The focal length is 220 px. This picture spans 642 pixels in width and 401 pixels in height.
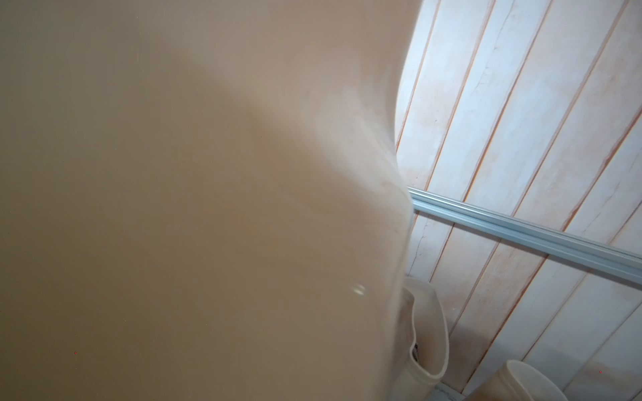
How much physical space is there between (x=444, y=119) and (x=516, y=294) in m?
0.332

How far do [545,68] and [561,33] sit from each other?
0.132 ft

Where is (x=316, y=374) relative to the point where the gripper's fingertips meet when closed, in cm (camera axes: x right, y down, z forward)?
(0.3, 2.6, 0.9)

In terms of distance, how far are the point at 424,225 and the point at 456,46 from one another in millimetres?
309

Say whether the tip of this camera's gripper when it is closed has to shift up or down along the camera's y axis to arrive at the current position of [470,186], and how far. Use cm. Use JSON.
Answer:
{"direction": "up", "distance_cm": 7.0}

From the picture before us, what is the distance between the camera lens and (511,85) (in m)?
0.358

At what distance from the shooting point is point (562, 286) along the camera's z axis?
1.241ft

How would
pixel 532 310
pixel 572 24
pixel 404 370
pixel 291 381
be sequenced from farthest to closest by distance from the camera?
1. pixel 532 310
2. pixel 572 24
3. pixel 404 370
4. pixel 291 381

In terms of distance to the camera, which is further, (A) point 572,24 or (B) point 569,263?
(B) point 569,263

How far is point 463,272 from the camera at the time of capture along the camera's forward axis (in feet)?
1.492

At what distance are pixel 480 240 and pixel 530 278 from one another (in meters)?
0.093

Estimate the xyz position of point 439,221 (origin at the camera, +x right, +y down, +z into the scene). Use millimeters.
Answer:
(268, 45, 458)

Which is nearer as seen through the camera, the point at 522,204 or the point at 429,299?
the point at 429,299

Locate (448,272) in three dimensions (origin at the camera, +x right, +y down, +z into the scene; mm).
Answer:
(296, 146, 471)

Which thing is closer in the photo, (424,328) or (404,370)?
(404,370)

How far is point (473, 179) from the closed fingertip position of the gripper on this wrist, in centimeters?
44.8

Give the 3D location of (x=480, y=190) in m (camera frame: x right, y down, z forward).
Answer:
(0.316, -0.012, 0.410)

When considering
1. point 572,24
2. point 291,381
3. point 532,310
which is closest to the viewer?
point 291,381

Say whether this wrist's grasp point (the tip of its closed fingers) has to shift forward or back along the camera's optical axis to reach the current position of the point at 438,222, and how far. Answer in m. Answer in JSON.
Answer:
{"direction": "forward", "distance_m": 0.364}

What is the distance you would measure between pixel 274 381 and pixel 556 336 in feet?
1.764

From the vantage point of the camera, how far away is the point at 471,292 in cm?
45.6

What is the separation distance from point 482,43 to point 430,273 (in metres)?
0.411

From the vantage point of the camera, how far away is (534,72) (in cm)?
34.1

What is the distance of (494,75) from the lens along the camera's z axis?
0.366m

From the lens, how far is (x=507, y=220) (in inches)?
14.78

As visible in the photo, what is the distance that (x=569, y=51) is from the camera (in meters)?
0.319

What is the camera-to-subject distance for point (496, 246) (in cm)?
41.6
